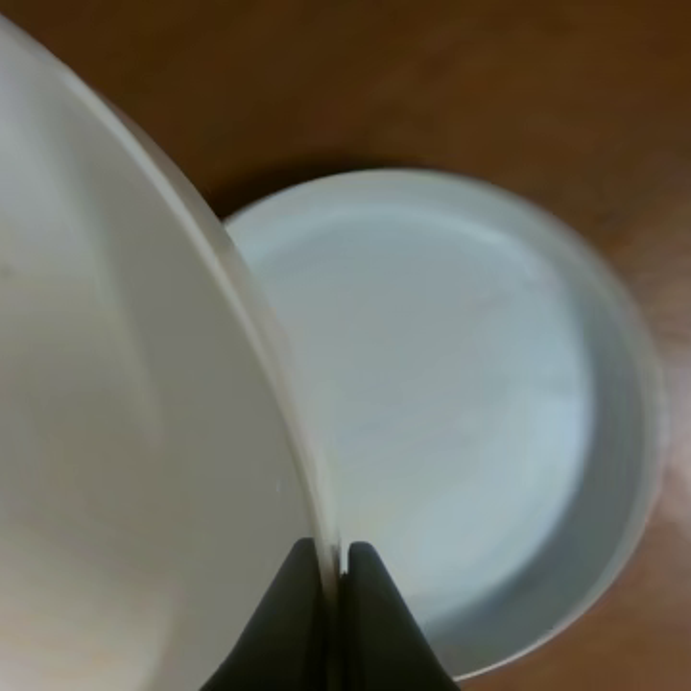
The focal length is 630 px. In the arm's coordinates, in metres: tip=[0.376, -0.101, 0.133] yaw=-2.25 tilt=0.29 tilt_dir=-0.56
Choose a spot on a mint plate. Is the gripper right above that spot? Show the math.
Mint plate: pixel (494, 384)
Going straight down, the gripper lands at: (346, 385)
Error right in the image ≈ 0.054 m
Error up in the image ≈ 0.001 m
Image right, in the arm's axes = (cos(yaw), sin(yaw)) = (cos(-2.25), sin(-2.25)) = (-0.628, -0.778)
Image up, in the arm's axes = (-sin(yaw), cos(yaw)) = (0.778, -0.628)
Move = error right · image right + error up · image up = 0.054 · (-0.628, -0.778) + 0.001 · (0.778, -0.628) = (-0.033, -0.043) m
New position = tip + move = (0.376, -0.101) + (-0.033, -0.043) = (0.343, -0.144) m
Length of the move = √((-0.033)² + (-0.043)²) = 0.054 m
Lined up (within 0.02 m)? 0.054 ≥ 0.02, so no
